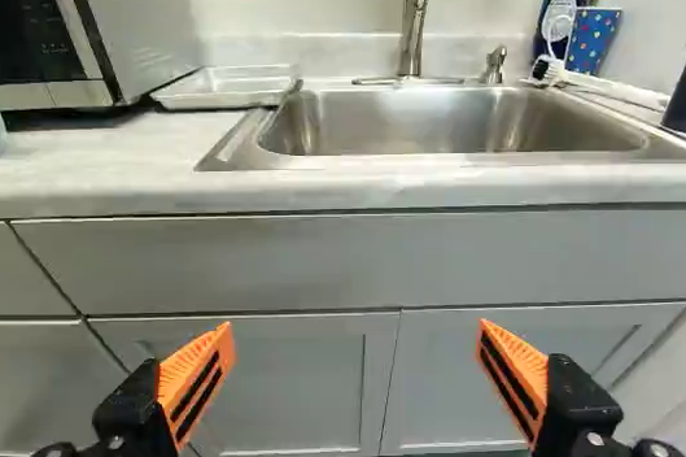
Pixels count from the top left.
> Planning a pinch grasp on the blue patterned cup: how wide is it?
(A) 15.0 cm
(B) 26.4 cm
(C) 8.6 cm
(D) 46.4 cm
(C) 8.6 cm
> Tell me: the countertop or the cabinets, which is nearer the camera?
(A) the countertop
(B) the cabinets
(A) the countertop
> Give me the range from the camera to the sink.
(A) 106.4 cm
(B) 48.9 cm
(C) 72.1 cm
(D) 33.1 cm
(C) 72.1 cm
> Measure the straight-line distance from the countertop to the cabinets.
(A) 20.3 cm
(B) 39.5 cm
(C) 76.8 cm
(B) 39.5 cm
